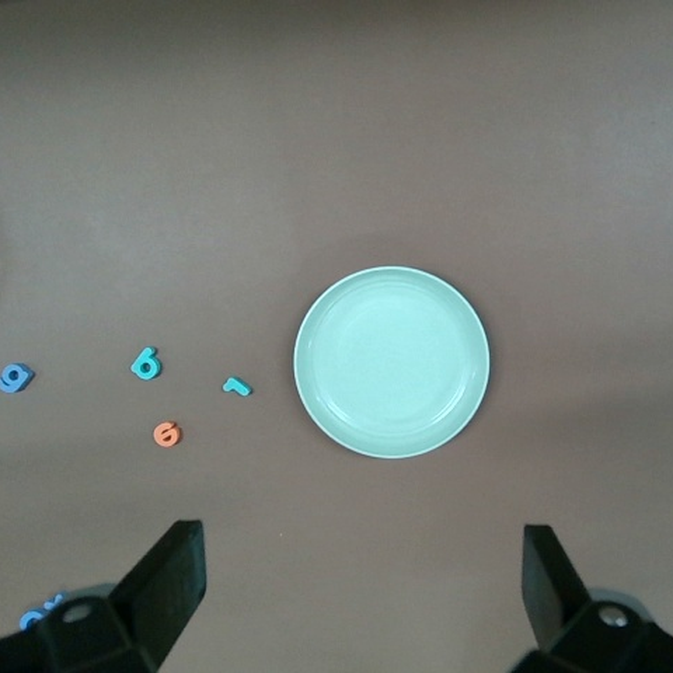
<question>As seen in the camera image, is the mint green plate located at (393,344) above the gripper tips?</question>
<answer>Yes.</answer>
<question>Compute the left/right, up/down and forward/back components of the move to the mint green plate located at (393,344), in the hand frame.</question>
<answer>The fingertips need to go 0.1 in to the right, 0.3 in up and 16.2 in forward.</answer>
